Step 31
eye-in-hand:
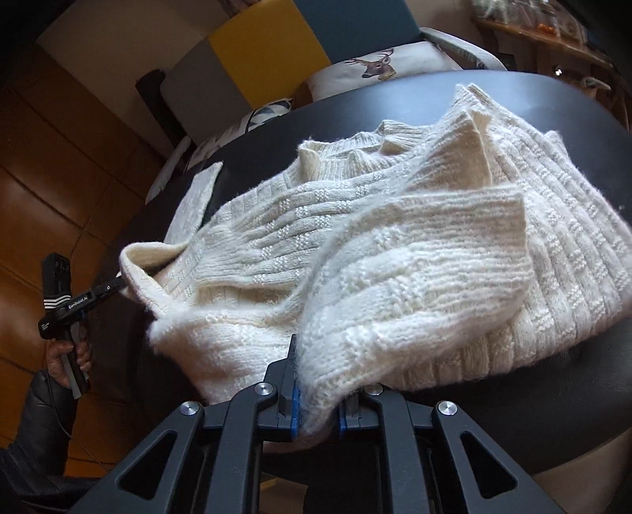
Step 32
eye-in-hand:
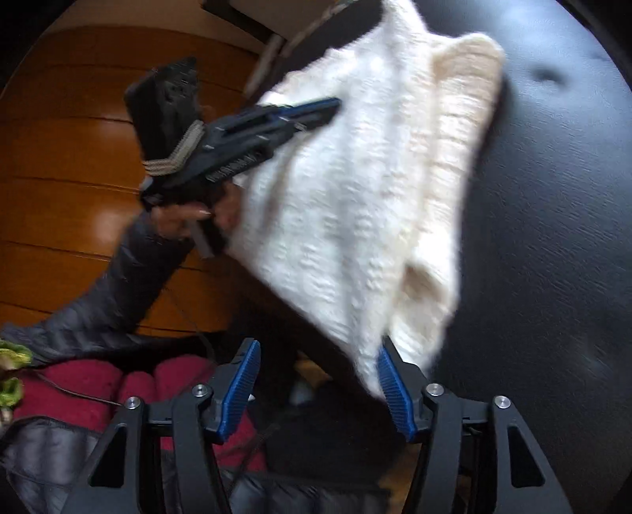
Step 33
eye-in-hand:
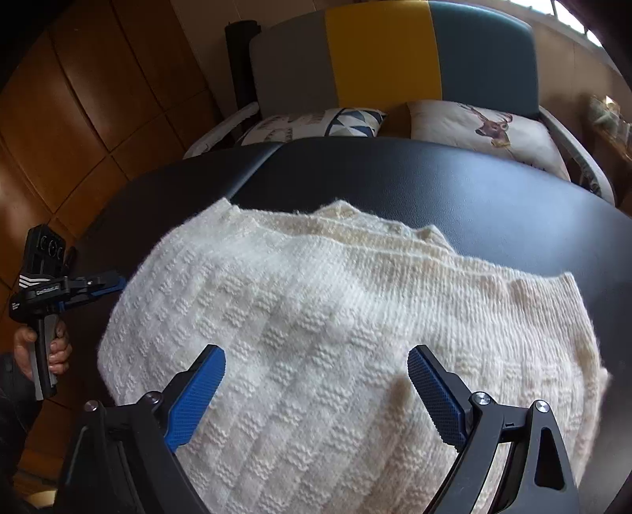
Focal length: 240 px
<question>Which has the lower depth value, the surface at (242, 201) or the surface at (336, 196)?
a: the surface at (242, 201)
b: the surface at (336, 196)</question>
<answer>b: the surface at (336, 196)</answer>
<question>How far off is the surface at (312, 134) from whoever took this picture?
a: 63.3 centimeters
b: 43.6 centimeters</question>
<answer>a: 63.3 centimeters</answer>
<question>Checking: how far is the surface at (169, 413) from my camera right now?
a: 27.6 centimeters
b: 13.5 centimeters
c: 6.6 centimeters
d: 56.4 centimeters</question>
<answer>c: 6.6 centimeters</answer>
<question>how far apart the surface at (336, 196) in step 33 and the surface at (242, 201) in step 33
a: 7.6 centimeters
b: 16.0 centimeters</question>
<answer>b: 16.0 centimeters</answer>
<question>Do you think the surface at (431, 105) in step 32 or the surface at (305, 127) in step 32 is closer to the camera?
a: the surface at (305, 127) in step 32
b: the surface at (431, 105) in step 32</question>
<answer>b: the surface at (431, 105) in step 32</answer>
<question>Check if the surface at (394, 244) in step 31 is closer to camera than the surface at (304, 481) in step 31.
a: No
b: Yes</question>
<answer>b: Yes</answer>
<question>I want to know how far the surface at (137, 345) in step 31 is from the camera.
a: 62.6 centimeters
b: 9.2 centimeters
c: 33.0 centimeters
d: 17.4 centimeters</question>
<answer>c: 33.0 centimeters</answer>
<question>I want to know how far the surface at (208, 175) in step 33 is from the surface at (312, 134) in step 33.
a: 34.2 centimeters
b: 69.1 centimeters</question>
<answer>a: 34.2 centimeters</answer>
